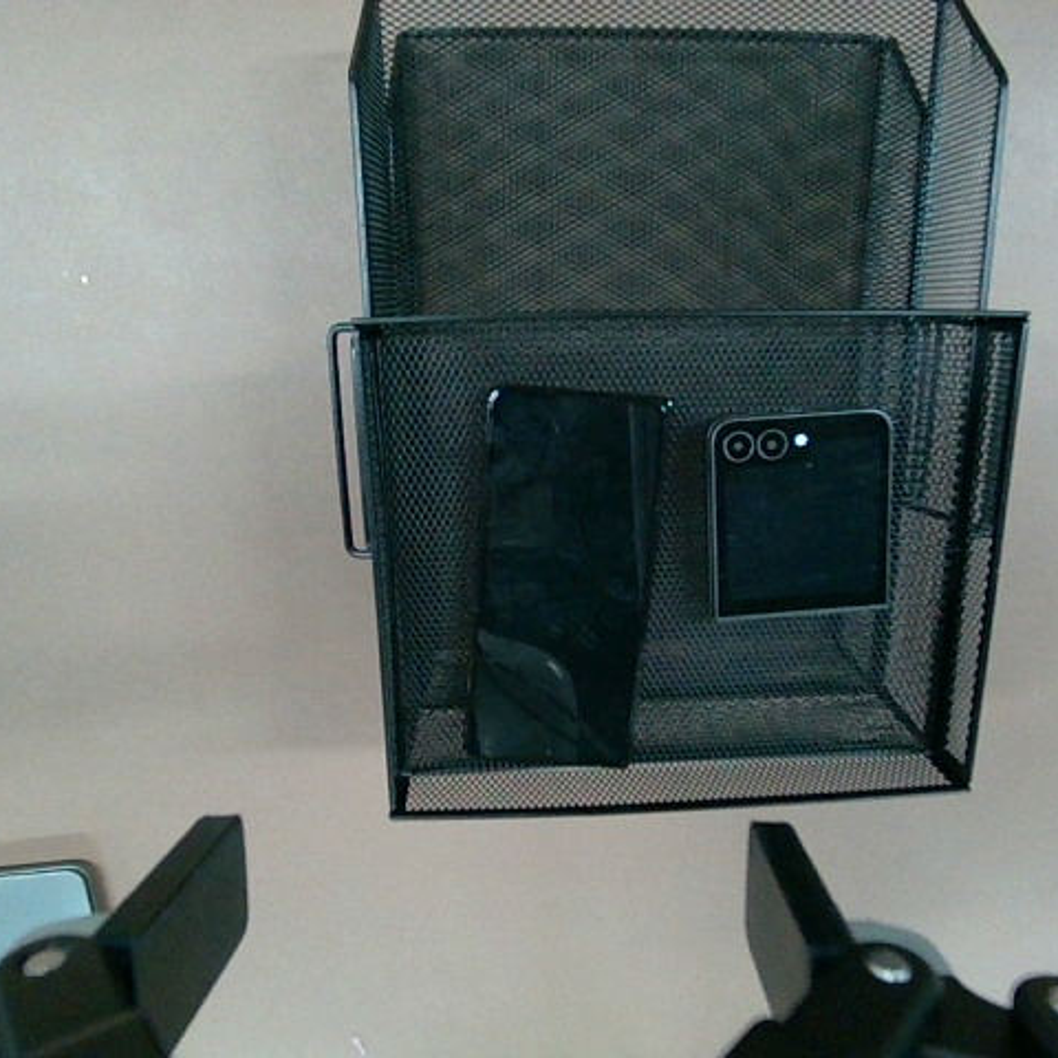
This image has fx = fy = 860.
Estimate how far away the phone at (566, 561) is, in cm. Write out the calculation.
Real size ~ 15.5 cm
Edges: (551, 764), (579, 393)
Size in the image = sqrt((579 - 551)**2 + (764 - 393)**2) = 372 px
Depth = focal length * real size / size in the image = 860 * 15.5 / 372 = 35.8 cm
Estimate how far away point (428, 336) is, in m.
0.323
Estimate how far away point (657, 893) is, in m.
0.545
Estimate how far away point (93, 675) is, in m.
0.485
